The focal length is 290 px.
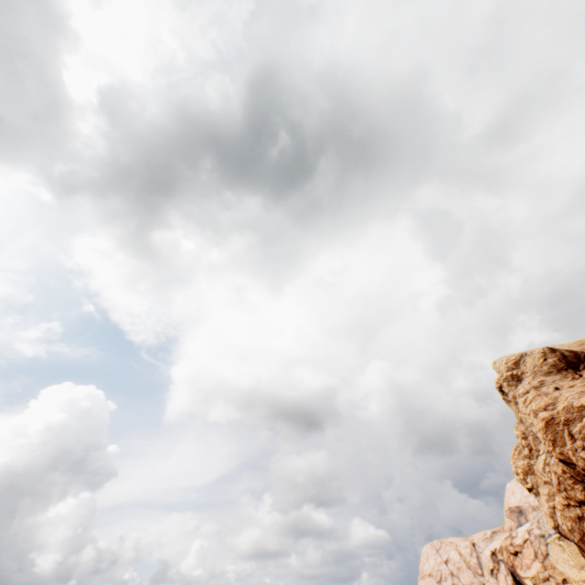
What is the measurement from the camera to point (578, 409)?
2355 cm

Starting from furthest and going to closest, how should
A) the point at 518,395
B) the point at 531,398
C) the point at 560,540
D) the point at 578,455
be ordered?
the point at 560,540 > the point at 518,395 > the point at 531,398 > the point at 578,455

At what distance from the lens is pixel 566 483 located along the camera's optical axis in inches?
923

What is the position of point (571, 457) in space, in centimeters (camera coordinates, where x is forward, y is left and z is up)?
(2283, -2179, -1288)

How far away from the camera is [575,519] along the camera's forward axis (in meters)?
22.9

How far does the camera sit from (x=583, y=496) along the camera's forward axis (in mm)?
22375

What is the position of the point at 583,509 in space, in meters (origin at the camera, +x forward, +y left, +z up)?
(22.45, -22.35, -16.66)

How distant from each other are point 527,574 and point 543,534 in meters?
10.3

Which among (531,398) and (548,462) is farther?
(531,398)

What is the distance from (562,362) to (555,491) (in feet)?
50.1

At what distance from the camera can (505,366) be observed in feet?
125

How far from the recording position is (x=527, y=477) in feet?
93.2

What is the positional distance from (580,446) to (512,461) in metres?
10.1

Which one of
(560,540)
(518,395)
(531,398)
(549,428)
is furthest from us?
(560,540)

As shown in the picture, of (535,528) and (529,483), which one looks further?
(535,528)

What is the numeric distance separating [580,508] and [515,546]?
8397 cm

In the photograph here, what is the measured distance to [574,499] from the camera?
22938 millimetres

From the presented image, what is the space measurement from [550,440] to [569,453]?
4.56 ft

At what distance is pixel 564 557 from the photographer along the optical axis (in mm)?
60250

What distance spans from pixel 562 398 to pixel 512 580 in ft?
291

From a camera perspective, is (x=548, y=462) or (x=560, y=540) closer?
(x=548, y=462)

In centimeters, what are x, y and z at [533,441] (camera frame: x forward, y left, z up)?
(2858, -2353, -1451)

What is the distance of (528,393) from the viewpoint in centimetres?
3148
